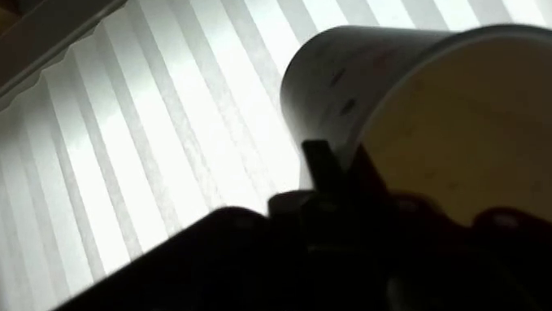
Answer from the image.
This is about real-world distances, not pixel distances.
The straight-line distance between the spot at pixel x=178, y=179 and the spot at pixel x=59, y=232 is 0.227 m.
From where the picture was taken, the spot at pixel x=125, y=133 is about 0.869 m away.
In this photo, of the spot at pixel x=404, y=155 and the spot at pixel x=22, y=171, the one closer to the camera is the spot at pixel x=404, y=155.
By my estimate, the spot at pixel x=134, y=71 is 0.875 m from the camera.
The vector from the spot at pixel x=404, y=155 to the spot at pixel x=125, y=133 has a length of 0.670 m.
